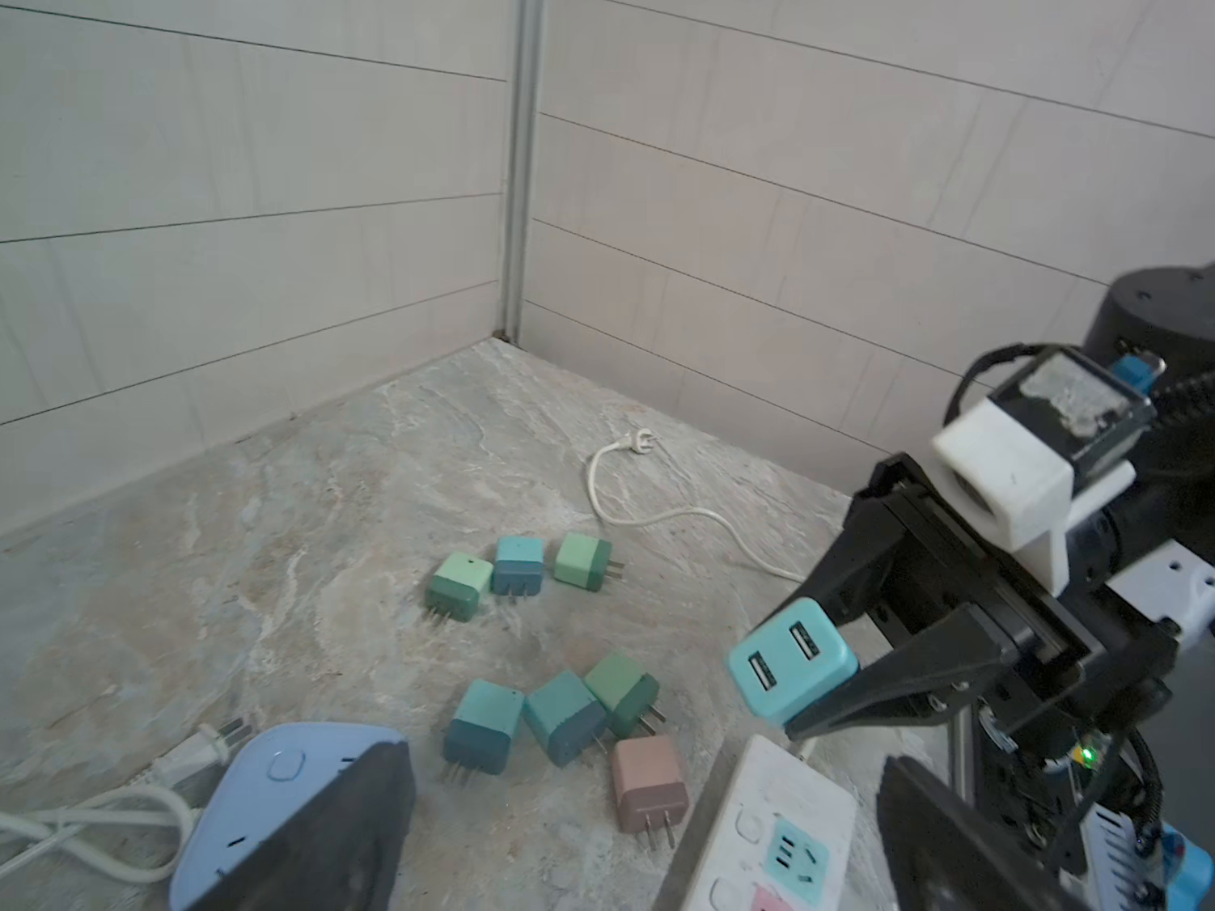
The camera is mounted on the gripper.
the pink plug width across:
4.6 cm.
